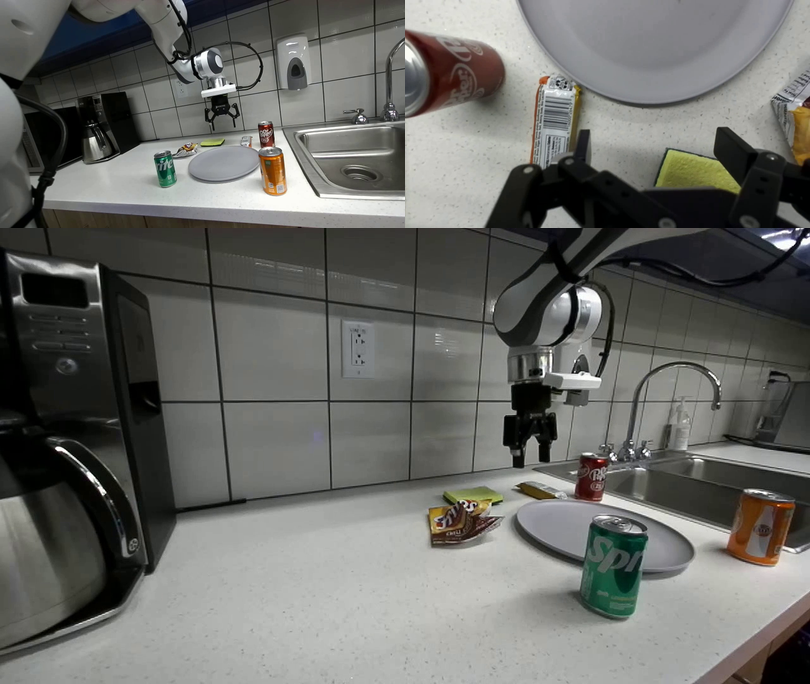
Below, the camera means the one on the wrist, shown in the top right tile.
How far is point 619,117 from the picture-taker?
0.251m

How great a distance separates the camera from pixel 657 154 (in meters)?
0.260

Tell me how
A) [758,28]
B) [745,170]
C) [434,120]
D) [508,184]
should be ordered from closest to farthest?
[508,184] < [745,170] < [758,28] < [434,120]

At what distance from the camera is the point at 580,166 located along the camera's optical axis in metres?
0.109

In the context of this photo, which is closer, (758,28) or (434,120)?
(758,28)

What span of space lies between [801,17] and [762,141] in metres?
0.132

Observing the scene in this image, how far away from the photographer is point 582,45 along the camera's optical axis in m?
0.231

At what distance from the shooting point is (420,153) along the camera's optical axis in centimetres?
25.7

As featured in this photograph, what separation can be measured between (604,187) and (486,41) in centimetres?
21.6

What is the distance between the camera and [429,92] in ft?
0.466

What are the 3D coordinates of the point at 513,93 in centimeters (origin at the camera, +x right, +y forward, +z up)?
(-10.2, 24.5, 1.9)

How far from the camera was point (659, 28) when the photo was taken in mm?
229

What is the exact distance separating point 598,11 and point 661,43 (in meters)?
0.069

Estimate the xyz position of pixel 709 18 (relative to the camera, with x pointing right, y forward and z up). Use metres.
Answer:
(0.099, 0.228, 0.092)

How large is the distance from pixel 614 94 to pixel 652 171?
10.1 cm

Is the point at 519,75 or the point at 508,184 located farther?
the point at 519,75

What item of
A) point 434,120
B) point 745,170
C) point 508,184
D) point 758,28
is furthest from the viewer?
point 434,120

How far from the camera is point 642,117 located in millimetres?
251

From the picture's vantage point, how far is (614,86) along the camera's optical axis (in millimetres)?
234

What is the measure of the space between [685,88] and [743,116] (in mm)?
77

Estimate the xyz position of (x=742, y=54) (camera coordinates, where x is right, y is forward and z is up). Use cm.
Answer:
(13.1, 22.9, 5.7)

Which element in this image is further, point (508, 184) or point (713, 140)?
point (713, 140)

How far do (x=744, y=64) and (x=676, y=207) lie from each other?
0.193 meters
